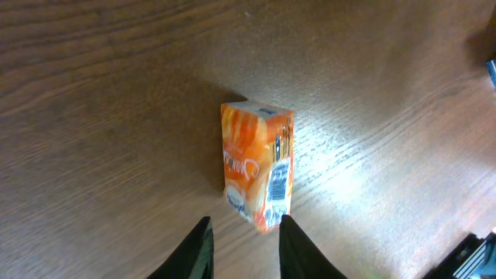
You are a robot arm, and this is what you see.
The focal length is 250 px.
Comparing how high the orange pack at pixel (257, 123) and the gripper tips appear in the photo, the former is higher.
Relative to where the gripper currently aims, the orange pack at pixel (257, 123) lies 0.01 m right and 0.02 m up.
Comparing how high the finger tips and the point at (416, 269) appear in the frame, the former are higher.
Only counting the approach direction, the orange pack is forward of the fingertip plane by 0.06 m.
